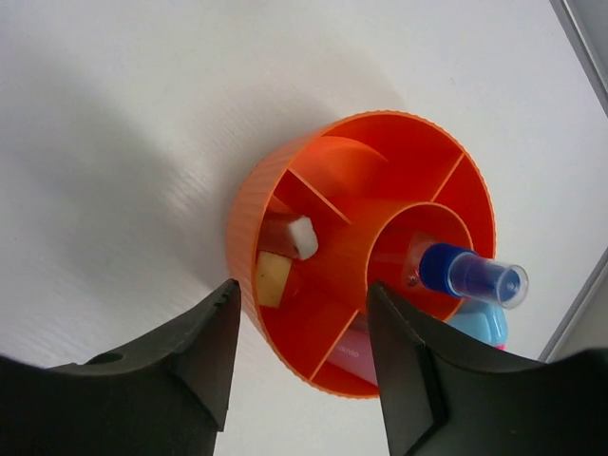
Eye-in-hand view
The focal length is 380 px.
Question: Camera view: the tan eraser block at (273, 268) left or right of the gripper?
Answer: left

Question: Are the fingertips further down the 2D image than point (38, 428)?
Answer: no

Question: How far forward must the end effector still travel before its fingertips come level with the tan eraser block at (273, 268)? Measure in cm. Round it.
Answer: about 5 cm

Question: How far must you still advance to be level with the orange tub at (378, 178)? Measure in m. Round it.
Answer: about 0.12 m

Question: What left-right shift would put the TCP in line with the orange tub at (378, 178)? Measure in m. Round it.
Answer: right: 0.05 m

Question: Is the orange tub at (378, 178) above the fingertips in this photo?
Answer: yes

